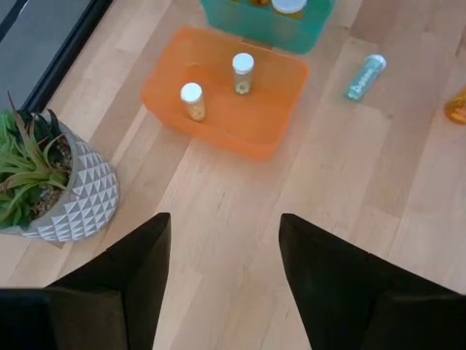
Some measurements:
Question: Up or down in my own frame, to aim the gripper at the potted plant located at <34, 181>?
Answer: down

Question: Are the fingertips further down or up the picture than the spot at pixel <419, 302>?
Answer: up

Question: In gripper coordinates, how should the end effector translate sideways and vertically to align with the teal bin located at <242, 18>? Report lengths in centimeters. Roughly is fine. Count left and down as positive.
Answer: -5, -12

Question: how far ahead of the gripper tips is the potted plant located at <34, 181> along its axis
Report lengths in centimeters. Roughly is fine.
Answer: 18

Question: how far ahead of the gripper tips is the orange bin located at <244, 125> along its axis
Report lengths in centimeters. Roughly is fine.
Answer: 34

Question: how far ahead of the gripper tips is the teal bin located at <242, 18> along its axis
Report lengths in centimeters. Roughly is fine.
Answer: 40

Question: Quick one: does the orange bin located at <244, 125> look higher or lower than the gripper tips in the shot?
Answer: higher

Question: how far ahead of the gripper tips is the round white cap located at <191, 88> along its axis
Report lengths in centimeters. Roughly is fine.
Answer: 31

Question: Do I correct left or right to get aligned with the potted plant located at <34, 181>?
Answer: left

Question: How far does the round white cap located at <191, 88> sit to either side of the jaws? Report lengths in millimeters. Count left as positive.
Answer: +17

